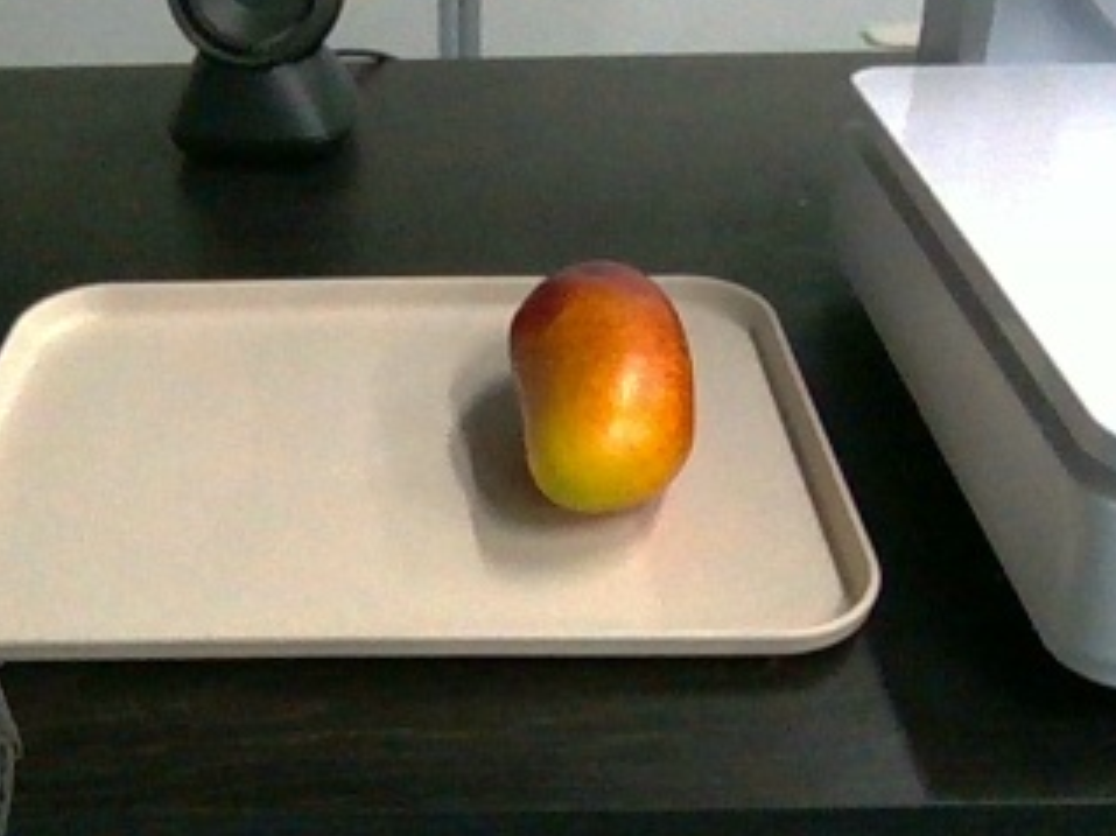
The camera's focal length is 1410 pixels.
**the mango, width
Use a full sentence.**
From the image, the width of the mango is estimated at 5.4 centimeters.

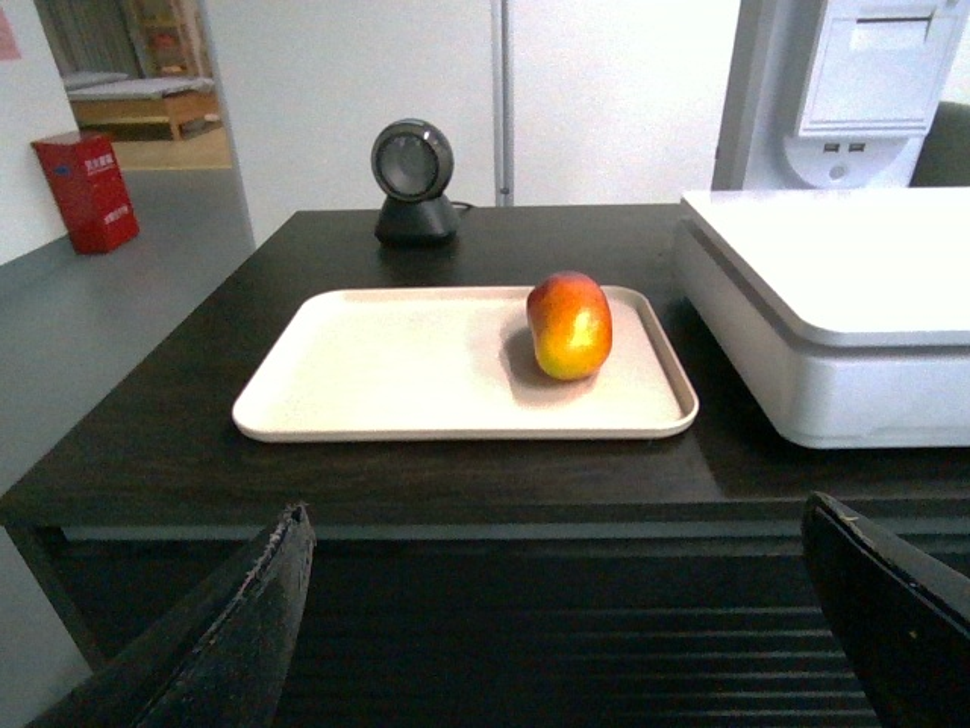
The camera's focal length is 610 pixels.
**the black stand, width
Use a full sentence.**
From the image, the width of the black stand is estimated at 4.7 centimeters.

